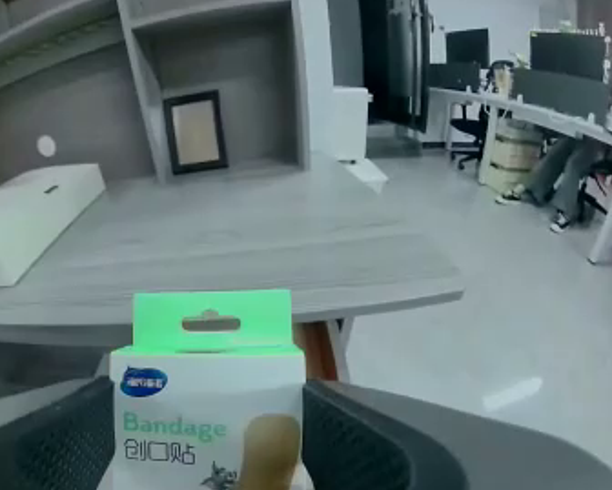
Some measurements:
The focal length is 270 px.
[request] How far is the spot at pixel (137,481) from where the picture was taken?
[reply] 68 millimetres
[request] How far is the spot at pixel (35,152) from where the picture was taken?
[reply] 415 millimetres
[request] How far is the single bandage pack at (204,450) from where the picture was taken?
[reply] 76 millimetres
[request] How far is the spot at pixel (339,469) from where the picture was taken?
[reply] 69 millimetres
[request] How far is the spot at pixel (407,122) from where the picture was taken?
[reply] 2899 millimetres
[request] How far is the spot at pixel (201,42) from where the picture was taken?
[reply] 424 millimetres
